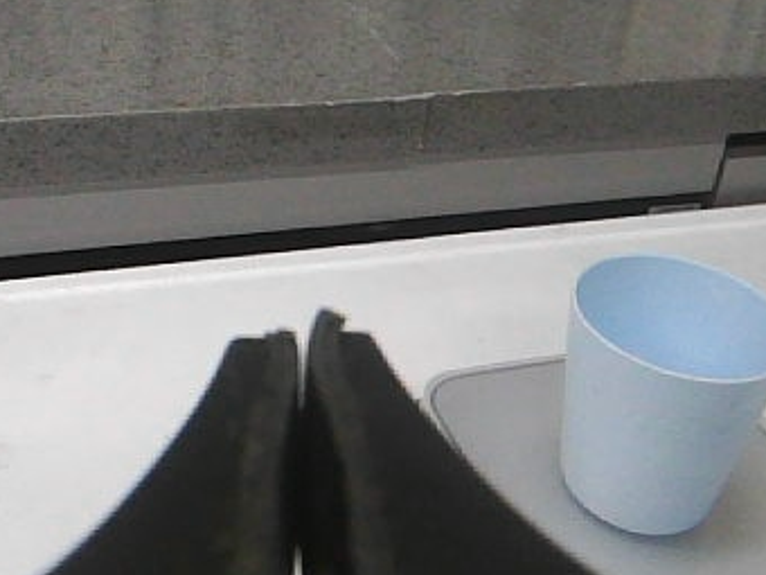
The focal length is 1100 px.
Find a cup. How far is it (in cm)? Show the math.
Position in the image: (681, 348)
Edge pixels: (662, 532), (686, 261)
Apparent span = √((686 - 662)² + (532 - 261)²) = 272 px
Physical span ≈ 9.7 cm
Depth = focal length × physical span / apparent span = 1100 × 9.7 / 272 = 39.2 cm
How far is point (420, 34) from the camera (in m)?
0.674
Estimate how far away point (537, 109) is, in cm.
62.2
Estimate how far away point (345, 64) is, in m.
0.622
